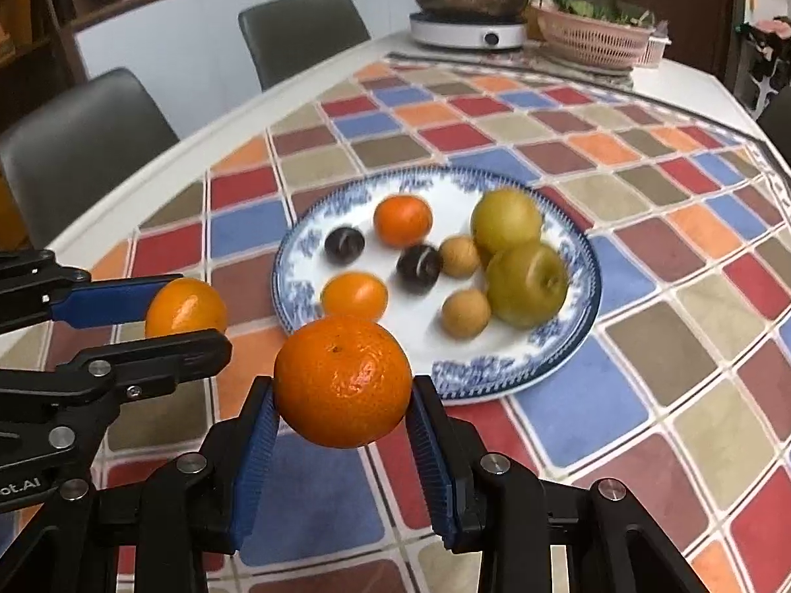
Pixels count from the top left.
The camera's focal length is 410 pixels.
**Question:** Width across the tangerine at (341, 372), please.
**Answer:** 3.6 cm

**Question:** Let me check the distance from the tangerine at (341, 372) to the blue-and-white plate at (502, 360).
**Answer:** 13.1 cm

